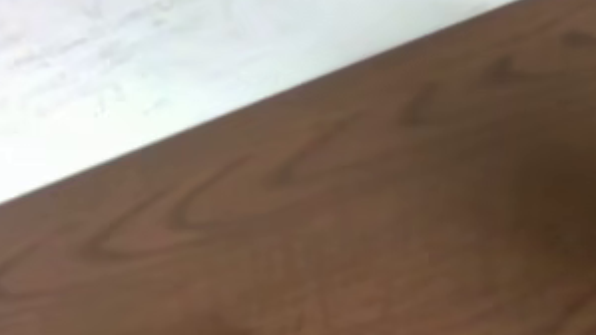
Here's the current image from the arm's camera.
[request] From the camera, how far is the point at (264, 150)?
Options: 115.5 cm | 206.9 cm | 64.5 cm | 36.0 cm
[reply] 64.5 cm
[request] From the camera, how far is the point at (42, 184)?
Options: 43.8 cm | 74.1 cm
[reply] 74.1 cm
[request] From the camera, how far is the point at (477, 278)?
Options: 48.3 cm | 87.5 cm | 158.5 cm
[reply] 48.3 cm
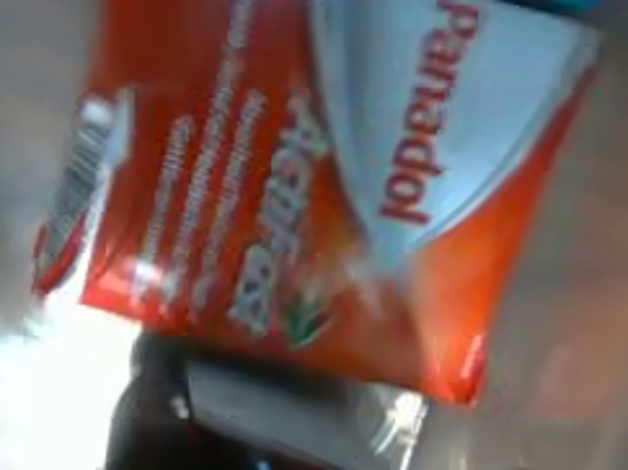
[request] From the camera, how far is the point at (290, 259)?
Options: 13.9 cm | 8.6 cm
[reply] 13.9 cm
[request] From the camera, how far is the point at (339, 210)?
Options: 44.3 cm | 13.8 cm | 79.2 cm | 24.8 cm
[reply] 13.8 cm
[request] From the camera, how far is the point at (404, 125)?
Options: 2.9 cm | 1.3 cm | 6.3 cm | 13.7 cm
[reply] 13.7 cm
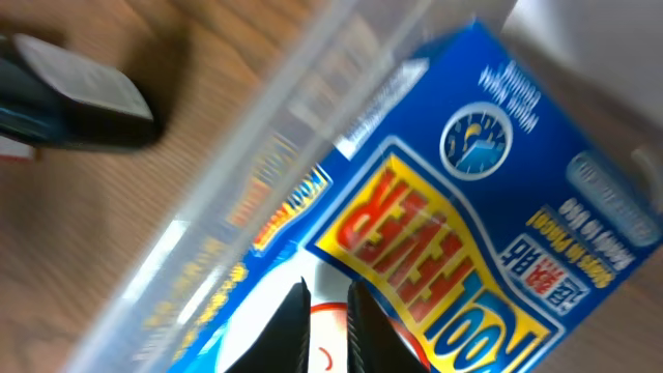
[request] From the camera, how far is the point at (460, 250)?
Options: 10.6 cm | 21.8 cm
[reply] 10.6 cm
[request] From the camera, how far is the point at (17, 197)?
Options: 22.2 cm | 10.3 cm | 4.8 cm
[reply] 22.2 cm
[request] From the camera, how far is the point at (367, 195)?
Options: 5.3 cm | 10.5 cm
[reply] 10.5 cm
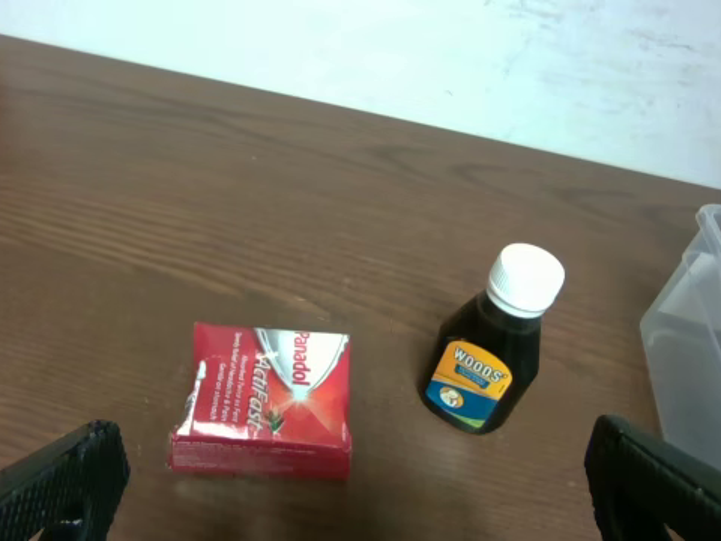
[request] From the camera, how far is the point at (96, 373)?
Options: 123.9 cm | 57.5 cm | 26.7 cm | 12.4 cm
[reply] 26.7 cm
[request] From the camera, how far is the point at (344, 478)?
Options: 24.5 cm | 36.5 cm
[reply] 24.5 cm
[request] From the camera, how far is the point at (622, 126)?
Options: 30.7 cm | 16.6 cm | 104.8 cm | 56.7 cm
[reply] 56.7 cm
